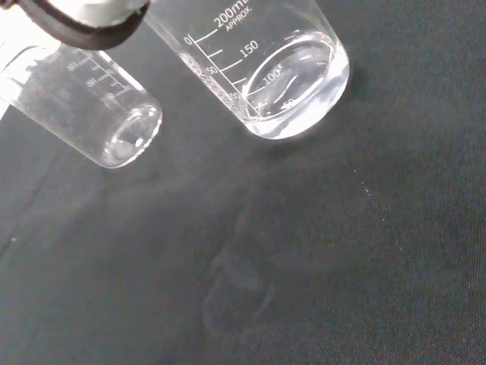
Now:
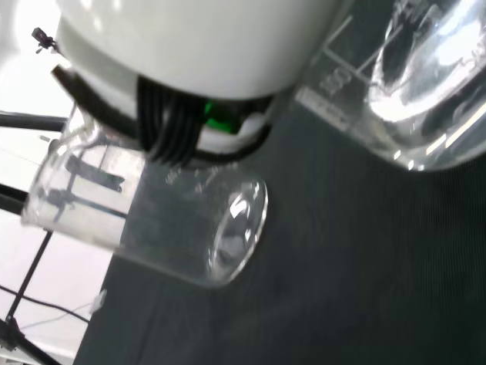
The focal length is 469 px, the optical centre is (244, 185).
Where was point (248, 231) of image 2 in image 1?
[140, 139]
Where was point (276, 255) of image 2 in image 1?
[157, 160]
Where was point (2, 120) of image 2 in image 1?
out of view
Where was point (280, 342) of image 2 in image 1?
[147, 209]
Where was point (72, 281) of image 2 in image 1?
out of view
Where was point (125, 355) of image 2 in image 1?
[14, 201]
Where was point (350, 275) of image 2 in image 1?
[196, 182]
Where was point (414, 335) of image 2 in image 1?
[216, 214]
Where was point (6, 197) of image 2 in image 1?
out of view
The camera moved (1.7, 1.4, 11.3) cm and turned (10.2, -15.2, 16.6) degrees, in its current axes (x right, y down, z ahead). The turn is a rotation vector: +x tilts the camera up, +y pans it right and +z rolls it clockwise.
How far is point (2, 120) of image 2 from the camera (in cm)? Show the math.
Match in image 1: out of view, so can't triangulate
Estimated depth ~ 65.2 cm
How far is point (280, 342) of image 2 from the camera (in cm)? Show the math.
Match in image 1: (147, 209)
Lens distortion: small
Without the rotation = (147, 209) rotated by (-10.2, 15.2, -16.6) degrees = (294, 302)
Parallax in y = 302 - 342 = -40 px
Pixels from centre = 302 - 185 = 117 px
Depth = (focal length * move down - pixels from centre * move ahead) / parallax = (469 * 1.4 - 117 * 11.3) / (-40) = (656.6 - 1322.1) / (-40) = -665.5 / (-40) = 16.6 cm
